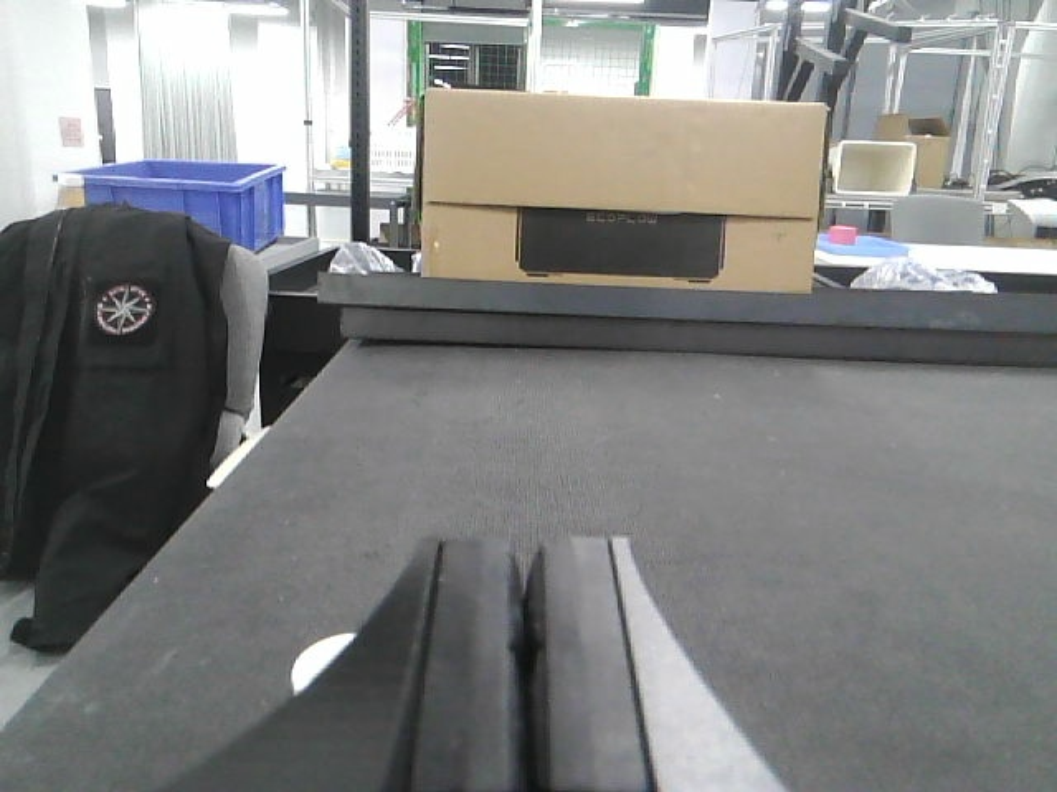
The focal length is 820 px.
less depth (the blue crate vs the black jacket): the black jacket
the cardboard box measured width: 0.217 m
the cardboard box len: 0.470 m
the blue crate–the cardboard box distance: 0.923 m
